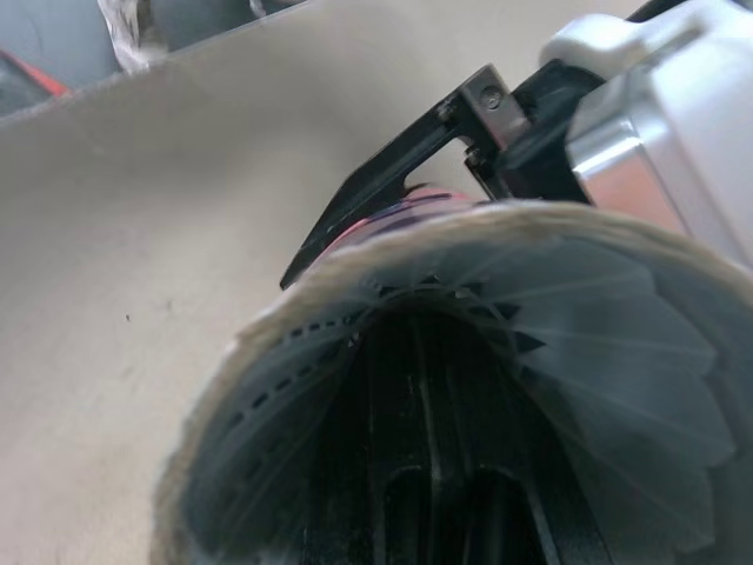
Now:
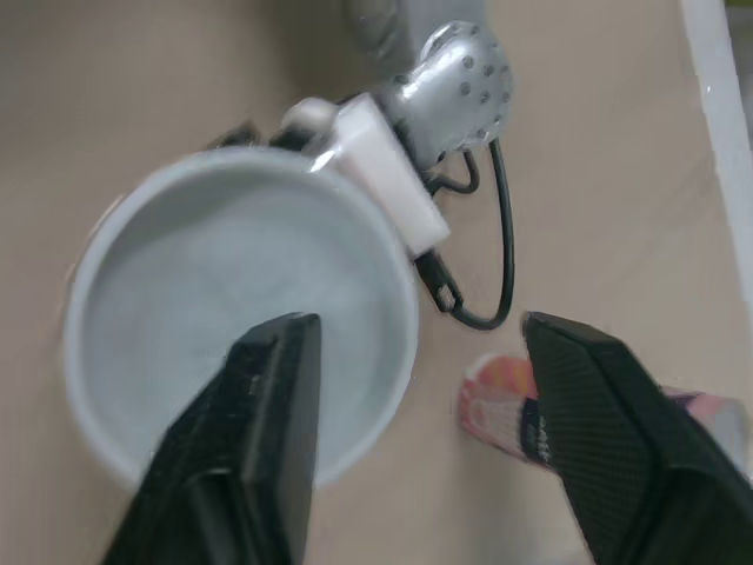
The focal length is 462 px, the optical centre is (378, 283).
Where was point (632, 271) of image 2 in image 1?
out of view
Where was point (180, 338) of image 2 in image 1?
out of view
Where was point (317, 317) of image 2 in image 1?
moved
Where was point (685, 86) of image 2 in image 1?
out of view
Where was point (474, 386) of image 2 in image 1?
out of view
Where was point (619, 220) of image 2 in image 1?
out of view
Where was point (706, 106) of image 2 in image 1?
out of view
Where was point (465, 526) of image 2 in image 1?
out of view
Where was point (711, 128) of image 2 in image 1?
out of view
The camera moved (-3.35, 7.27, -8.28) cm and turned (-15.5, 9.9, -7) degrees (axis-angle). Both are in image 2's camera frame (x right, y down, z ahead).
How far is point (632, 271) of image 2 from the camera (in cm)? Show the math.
Match in image 1: out of view, so can't triangulate
Depth ≈ 41.6 cm
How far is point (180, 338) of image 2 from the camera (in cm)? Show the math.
Match in image 1: out of view, so can't triangulate
Depth ≈ 9.6 cm
